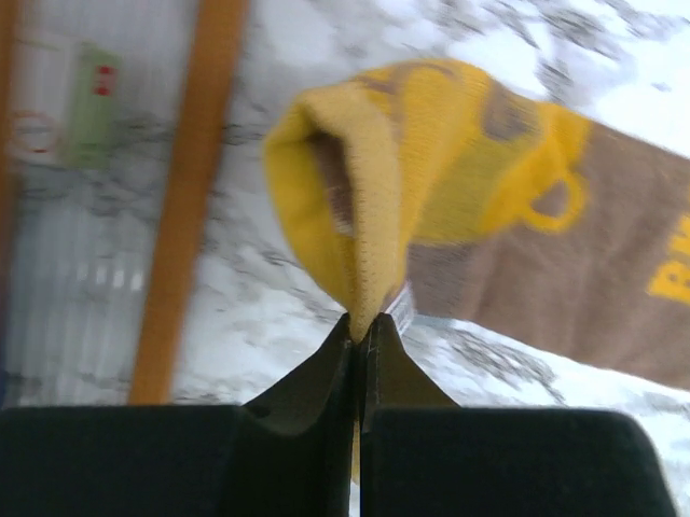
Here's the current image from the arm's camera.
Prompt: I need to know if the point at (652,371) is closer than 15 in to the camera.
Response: yes

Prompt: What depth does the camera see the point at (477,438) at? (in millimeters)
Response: 31 mm

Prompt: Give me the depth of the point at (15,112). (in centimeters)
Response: 20.5 cm

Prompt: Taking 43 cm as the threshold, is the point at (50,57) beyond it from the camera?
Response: no

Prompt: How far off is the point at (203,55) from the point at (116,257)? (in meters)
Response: 0.120 m

